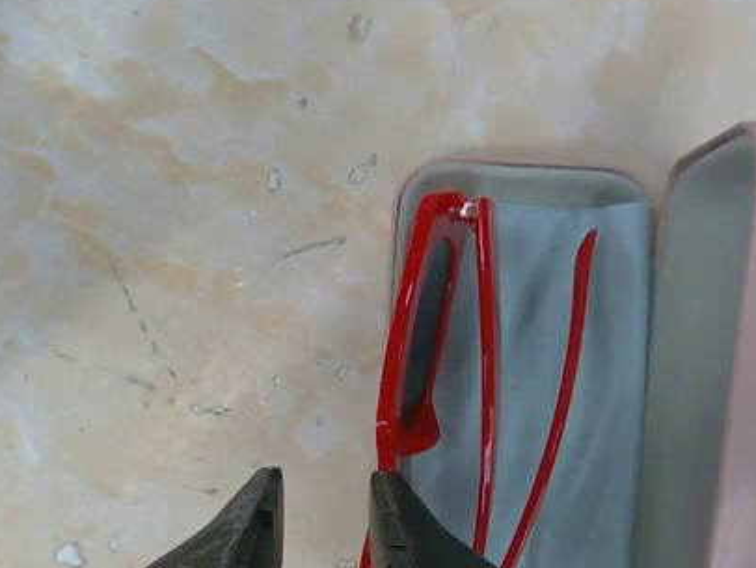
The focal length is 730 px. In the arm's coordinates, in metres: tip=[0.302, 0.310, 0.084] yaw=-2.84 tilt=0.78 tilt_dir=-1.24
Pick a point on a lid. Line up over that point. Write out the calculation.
Lid: pixel (749, 198)
Going straight down, the gripper lands at: (336, 427)
Gap right in the picture: about 0.074 m
Gap up in the picture: about 0.055 m
Picture right, in the arm's axes = (cos(yaw), sin(yaw)) = (cos(-2.84), sin(-2.84)) = (-0.955, -0.297)
Picture up, in the arm's axes = (-sin(yaw), cos(yaw)) = (0.297, -0.955)
Move = gap right * picture right + gap up * picture up = 0.074 * (-0.955, -0.297) + 0.055 * (0.297, -0.955) = (-0.054, -0.075) m
Goal = tip + move = (0.302, 0.310) + (-0.054, -0.075) = (0.248, 0.235) m
Length of the move = sqrt((-0.054)^2 + (-0.075)^2) = 0.092 m
Lined up before the move (within 0.02 m)? 0.092 >= 0.02, so no
